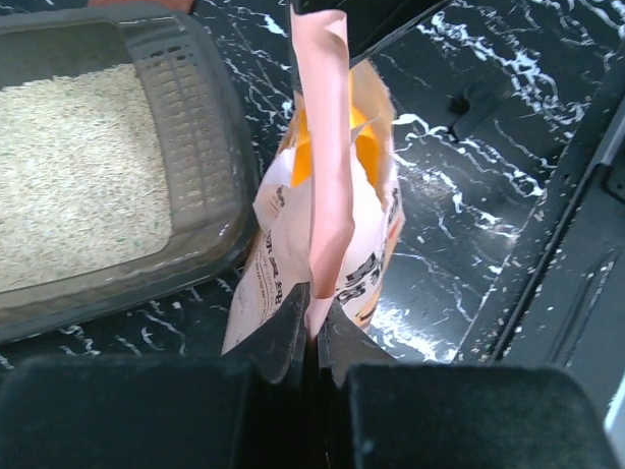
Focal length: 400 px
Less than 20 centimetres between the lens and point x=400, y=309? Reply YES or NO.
NO.

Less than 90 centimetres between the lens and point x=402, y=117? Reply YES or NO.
YES.

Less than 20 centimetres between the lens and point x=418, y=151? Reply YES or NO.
NO.

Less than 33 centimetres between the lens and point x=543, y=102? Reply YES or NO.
NO.

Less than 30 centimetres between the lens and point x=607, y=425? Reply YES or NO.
NO.

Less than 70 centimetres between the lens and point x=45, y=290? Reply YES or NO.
YES.

